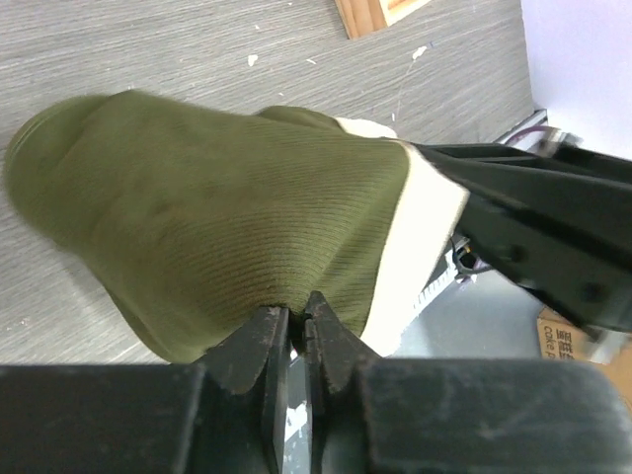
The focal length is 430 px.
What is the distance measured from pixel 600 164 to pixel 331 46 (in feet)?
0.93

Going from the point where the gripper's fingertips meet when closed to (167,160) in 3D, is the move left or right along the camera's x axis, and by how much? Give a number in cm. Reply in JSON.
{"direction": "left", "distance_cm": 5.2}

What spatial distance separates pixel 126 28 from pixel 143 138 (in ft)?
0.50

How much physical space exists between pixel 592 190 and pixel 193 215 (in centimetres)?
14.8

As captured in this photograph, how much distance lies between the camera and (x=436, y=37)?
51.5 centimetres

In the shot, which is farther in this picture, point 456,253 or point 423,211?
point 456,253

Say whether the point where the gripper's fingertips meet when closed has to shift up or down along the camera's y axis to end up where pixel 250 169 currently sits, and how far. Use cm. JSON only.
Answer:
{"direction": "up", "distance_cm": 4.4}

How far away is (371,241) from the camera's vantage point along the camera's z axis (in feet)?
0.53

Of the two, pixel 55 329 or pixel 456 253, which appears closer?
pixel 55 329

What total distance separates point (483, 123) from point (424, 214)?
0.48m

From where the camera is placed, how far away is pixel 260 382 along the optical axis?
65mm

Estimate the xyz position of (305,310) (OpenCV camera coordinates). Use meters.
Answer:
(-0.003, 0.021, 0.122)

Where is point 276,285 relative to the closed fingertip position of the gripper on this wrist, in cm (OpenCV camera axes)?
(-0.4, -0.4, -2.4)

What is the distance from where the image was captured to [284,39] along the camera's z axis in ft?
1.21

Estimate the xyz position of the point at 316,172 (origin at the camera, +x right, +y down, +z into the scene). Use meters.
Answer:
(0.000, -0.023, 0.152)

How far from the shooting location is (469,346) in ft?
2.04

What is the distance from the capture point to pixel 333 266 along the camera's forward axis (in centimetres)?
14.9

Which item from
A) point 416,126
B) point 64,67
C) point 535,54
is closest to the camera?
point 64,67

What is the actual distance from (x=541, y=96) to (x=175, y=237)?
75.4 centimetres

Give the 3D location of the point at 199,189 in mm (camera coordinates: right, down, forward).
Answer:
(-42, -17, 151)

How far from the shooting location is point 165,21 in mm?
299

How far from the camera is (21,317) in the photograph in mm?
255

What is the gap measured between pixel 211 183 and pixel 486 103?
553 mm

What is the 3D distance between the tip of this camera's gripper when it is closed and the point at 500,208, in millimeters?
100

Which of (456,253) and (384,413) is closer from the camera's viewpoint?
(384,413)

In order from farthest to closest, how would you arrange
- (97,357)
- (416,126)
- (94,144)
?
(416,126), (97,357), (94,144)

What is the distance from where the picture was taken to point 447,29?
0.53m
